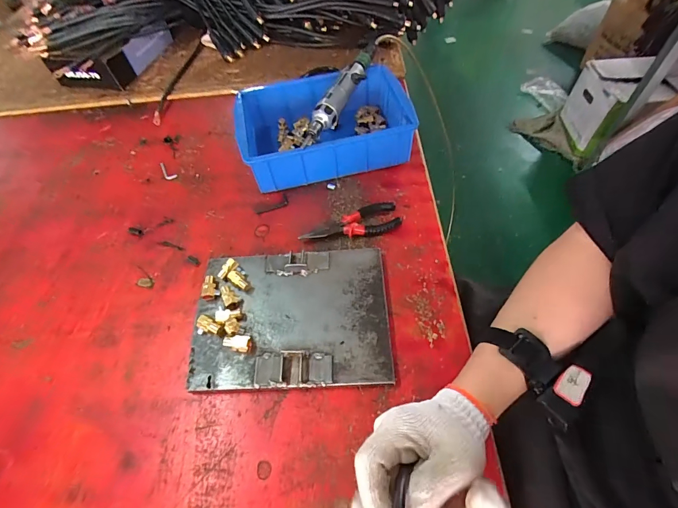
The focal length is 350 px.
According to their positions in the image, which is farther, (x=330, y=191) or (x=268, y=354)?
(x=330, y=191)

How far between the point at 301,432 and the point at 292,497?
0.06m

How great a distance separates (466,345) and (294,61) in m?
0.74

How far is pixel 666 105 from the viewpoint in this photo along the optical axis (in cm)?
121.8

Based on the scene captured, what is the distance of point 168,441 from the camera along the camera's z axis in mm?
412

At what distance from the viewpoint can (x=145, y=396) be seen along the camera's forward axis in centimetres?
44.1

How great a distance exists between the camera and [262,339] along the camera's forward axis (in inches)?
17.93

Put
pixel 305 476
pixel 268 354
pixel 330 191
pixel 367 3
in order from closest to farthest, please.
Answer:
pixel 305 476 → pixel 268 354 → pixel 330 191 → pixel 367 3

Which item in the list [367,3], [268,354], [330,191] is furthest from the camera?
[367,3]

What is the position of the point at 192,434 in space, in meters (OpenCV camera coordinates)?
(-0.171, 0.211, 0.415)

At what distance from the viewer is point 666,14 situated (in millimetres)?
1424

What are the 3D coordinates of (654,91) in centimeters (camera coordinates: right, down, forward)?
(112.0, -57.8, 125.8)

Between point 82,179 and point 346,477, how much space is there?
0.69 metres

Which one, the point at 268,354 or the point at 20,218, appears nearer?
the point at 268,354

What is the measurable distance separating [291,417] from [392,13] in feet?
2.91

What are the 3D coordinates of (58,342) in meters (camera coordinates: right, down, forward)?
(-0.387, 0.122, 0.488)

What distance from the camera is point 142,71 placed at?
860 millimetres

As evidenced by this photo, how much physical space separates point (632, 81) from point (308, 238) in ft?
5.10

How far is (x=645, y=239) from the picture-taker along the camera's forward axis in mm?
269

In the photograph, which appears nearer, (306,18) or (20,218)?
(20,218)

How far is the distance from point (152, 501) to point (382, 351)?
299 millimetres

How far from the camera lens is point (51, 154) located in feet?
2.39

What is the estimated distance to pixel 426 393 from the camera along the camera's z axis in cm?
42.2
